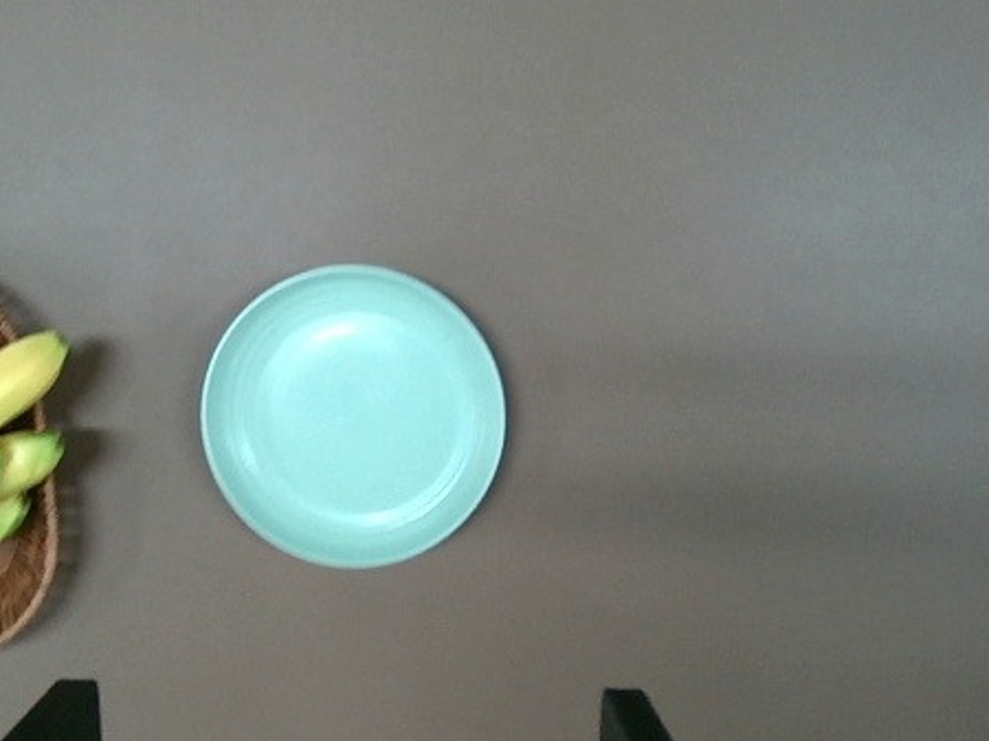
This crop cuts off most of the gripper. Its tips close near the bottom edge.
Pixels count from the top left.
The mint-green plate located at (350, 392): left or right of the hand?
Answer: Left.
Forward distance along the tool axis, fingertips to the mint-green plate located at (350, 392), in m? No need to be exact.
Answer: The mint-green plate located at (350, 392) is 0.42 metres ahead.
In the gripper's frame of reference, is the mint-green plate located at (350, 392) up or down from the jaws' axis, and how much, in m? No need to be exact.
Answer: For the arm to point straight at the mint-green plate located at (350, 392), its up/down shift in gripper coordinates is 0.04 metres up.
